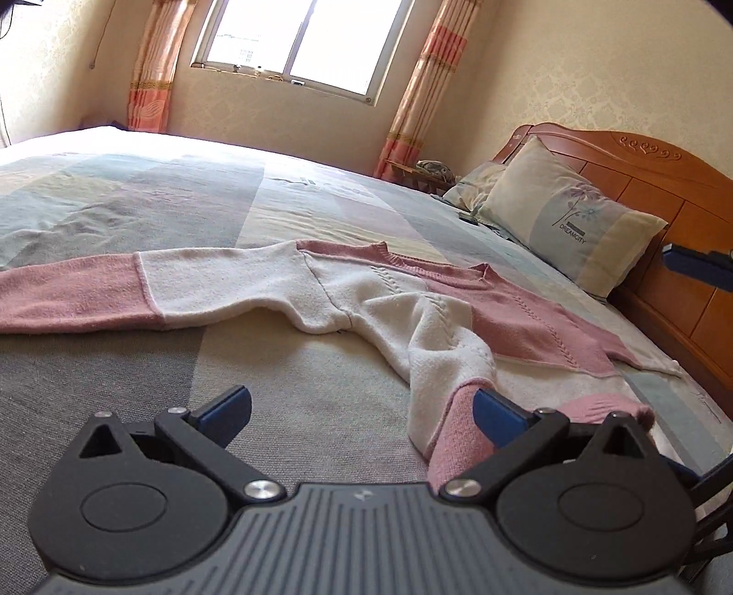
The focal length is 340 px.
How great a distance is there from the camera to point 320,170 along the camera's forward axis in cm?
116.3

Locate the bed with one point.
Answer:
(137, 206)

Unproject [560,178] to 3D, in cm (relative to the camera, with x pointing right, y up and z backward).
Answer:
(66.7, 44.2, -95.7)

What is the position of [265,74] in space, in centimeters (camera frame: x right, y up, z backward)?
(-69.4, 164.4, -190.7)

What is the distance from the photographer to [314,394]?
21.1cm

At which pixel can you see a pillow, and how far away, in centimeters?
(563, 214), 91.1 centimeters

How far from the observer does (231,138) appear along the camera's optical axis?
203.2 centimetres

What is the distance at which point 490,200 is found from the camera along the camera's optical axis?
47.79 inches

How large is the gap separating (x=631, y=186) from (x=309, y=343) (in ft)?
4.251

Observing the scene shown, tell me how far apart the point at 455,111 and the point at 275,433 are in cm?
265.2

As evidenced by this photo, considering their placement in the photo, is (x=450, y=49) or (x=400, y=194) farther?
(x=450, y=49)

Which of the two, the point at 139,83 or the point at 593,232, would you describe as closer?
the point at 593,232

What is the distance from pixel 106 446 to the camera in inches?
2.80

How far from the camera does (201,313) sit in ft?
0.712

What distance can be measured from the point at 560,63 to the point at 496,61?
700 mm

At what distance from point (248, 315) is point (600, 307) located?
0.868 metres

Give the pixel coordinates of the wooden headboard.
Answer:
(664, 174)

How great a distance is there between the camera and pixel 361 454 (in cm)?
18.2

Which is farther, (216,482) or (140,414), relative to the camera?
(140,414)

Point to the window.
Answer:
[302,41]

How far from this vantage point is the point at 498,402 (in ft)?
0.375
